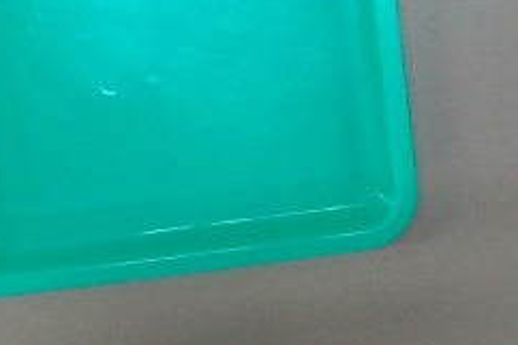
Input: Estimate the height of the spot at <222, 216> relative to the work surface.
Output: about 0.0 cm
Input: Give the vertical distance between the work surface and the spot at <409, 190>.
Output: about 2.8 cm
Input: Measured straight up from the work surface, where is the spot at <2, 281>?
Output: about 2.3 cm
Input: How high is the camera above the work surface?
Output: about 57.0 cm
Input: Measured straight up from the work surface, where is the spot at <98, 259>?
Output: about 1.9 cm
